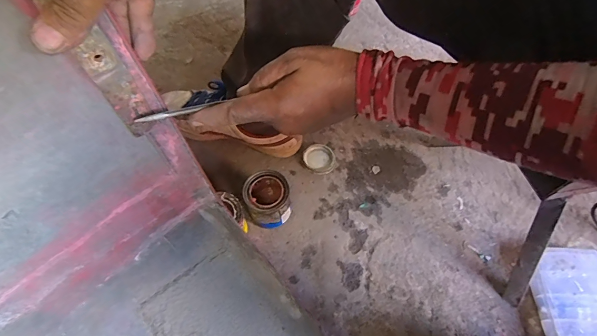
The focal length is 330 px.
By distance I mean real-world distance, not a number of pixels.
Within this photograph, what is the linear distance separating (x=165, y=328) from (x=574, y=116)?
472 mm

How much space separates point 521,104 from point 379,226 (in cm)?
38.2

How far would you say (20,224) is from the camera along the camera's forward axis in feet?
0.935

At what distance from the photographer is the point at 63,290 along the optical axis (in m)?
0.342

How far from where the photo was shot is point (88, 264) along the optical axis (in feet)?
1.153

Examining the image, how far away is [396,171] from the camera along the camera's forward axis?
62.6 centimetres

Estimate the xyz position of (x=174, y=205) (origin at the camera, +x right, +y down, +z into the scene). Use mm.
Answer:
(-148, 45, 393)

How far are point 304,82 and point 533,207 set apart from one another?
1.791 feet

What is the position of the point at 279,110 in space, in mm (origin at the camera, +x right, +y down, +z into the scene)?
(-16, -49, 282)

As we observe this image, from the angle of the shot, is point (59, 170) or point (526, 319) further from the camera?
point (526, 319)

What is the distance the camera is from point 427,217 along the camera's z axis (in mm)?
582

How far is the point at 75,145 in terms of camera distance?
0.283 m

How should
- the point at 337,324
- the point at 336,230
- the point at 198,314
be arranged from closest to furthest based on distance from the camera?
1. the point at 198,314
2. the point at 337,324
3. the point at 336,230

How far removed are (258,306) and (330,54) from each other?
0.361 metres

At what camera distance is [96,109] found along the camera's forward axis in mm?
277

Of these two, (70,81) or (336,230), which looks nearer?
(70,81)

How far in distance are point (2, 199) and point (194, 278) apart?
0.789 feet

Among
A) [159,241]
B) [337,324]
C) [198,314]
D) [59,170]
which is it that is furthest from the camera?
[337,324]

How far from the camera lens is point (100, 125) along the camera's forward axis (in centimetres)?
28.8

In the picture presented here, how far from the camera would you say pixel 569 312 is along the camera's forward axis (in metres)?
0.489

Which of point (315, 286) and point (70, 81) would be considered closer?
point (70, 81)

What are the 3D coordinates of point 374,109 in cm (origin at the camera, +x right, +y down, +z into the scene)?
(6.5, -5.0, 28.3)

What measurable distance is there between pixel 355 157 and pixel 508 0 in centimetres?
37.9
